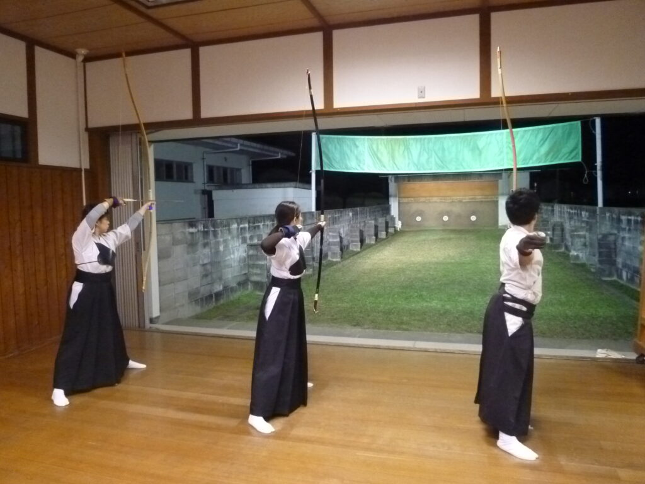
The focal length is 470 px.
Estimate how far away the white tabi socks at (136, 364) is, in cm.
432.9
